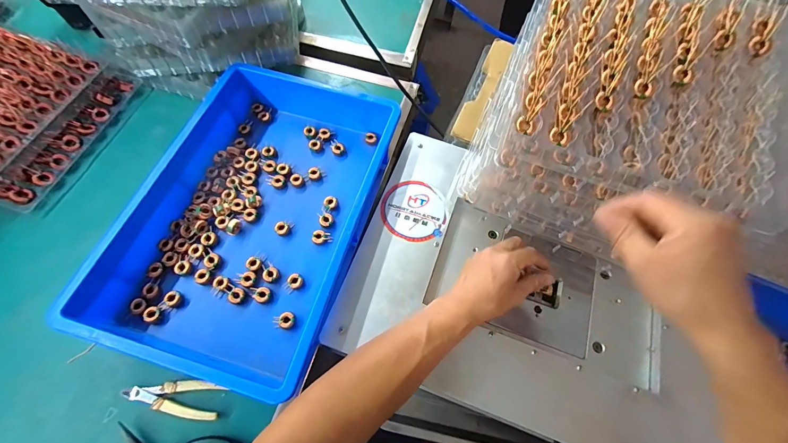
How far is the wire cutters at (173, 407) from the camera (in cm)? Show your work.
Edges: (122, 391), (217, 413)
Real size ~ 11.9 cm
Size in pixels = sqrt((217 - 122)**2 + (413 - 391)**2) = 98 px
Focal length ~ 340 px
Depth = focal length * real size / size in pixels = 340 * 11.9 / 98 = 41.3 cm
